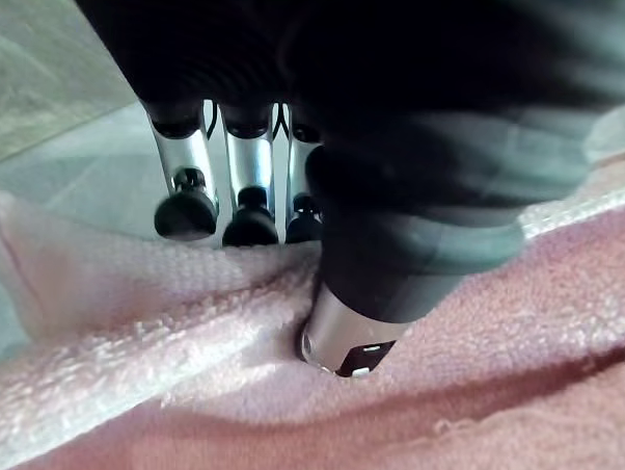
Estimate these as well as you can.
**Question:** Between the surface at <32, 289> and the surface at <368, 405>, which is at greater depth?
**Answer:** surface at <32, 289>

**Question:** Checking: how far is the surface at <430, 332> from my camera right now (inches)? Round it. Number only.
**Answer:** 5

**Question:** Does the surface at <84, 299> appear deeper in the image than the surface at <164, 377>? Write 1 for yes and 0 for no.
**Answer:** 1

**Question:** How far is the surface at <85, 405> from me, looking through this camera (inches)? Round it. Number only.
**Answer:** 4

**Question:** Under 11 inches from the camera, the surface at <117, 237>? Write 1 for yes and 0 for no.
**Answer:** 1

